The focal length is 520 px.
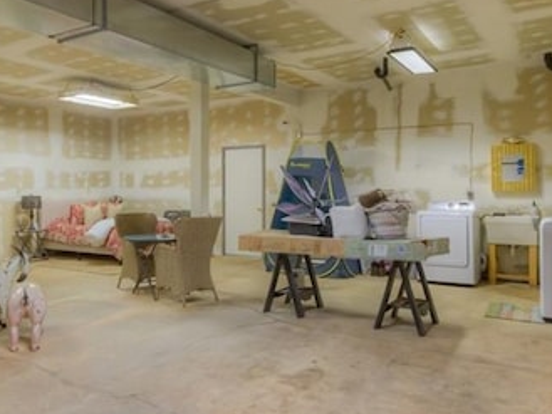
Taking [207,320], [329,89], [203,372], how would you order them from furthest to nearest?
[329,89] > [207,320] > [203,372]

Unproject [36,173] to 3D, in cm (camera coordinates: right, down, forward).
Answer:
(-427, -59, 855)

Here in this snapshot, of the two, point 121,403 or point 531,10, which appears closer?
point 121,403

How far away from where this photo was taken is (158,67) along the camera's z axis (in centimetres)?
506

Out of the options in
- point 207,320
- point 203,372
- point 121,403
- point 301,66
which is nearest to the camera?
point 121,403

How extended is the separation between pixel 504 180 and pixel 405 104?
1651 millimetres

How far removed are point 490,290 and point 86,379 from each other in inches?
196

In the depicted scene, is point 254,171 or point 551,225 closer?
point 551,225

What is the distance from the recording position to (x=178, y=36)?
4.61 metres

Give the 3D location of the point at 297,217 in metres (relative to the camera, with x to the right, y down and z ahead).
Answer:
(0.16, 0.09, 4.67)

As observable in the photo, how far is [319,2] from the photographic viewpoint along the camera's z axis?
14.9 feet

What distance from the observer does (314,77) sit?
7.59 m

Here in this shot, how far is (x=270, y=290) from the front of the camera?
504 centimetres

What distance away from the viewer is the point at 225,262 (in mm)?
8489

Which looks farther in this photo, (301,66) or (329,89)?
(329,89)

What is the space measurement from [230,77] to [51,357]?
11.6ft

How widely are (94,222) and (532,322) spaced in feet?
21.3

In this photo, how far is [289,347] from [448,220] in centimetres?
353

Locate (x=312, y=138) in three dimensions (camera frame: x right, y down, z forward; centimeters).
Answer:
(53, -110, 844)

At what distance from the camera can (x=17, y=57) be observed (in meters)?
5.67

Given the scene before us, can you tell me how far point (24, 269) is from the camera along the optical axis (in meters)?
4.54

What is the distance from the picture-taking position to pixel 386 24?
17.3 feet

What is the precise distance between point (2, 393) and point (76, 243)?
5.62 meters
